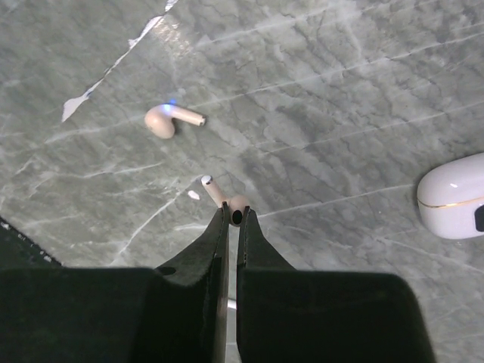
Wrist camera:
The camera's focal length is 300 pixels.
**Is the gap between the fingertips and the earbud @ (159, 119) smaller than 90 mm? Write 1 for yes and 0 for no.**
1

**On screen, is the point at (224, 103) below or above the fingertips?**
above

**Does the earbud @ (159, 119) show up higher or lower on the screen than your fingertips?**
higher

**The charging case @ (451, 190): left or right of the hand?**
right

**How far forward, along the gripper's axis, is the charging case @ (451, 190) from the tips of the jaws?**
1.0 cm

